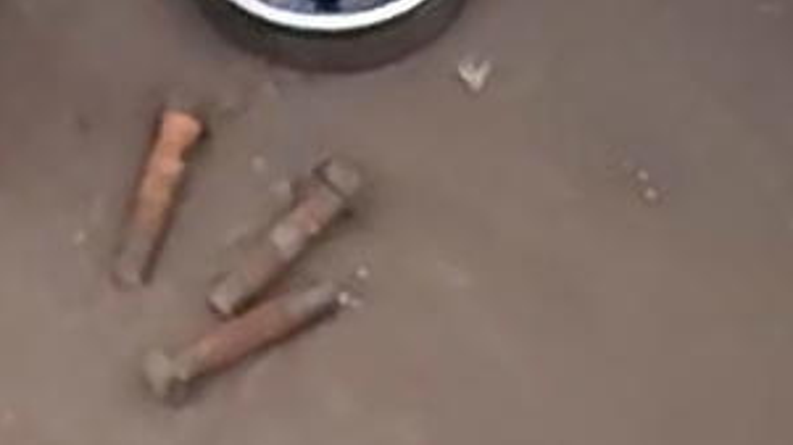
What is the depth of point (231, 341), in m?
0.557
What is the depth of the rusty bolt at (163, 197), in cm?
57.8
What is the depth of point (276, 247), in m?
0.567
